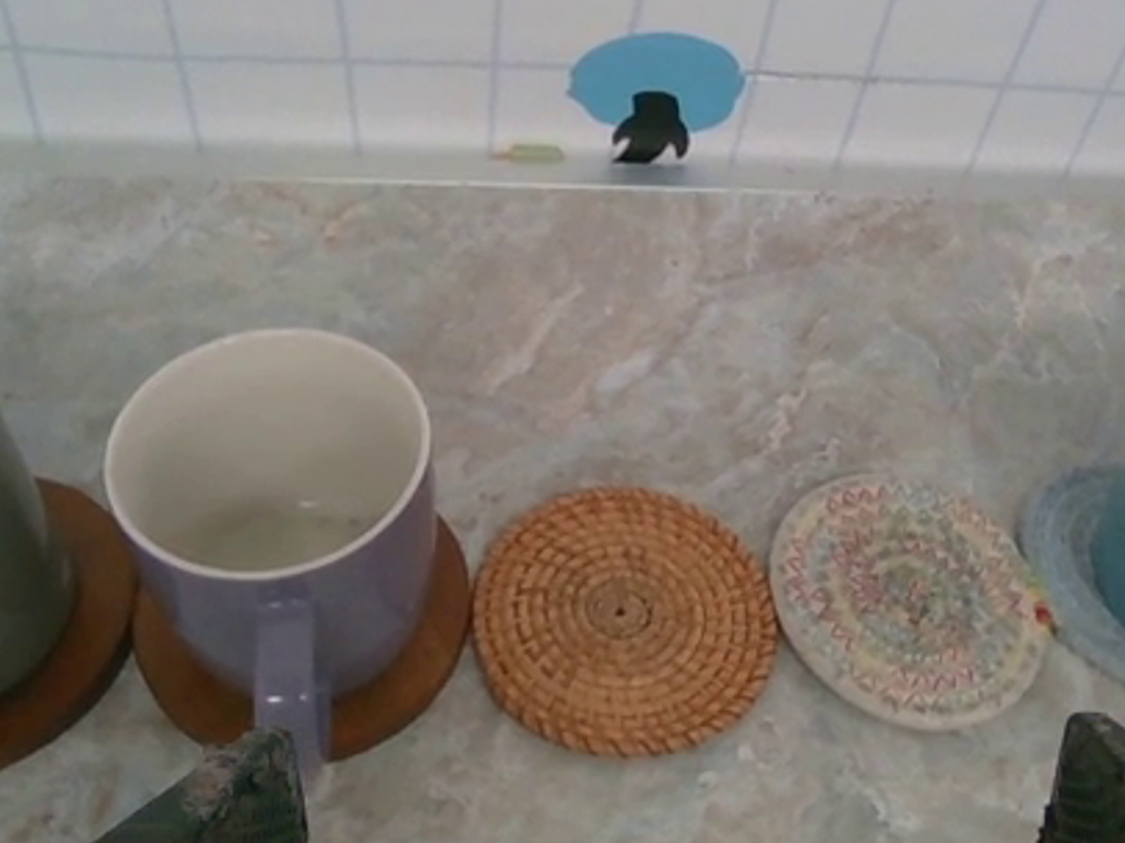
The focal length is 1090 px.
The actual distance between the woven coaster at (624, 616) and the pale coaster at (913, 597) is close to 11 cm.
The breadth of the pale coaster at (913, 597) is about 11 cm.
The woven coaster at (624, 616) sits 38 cm from the camera.
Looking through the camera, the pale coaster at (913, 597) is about 40 cm away.
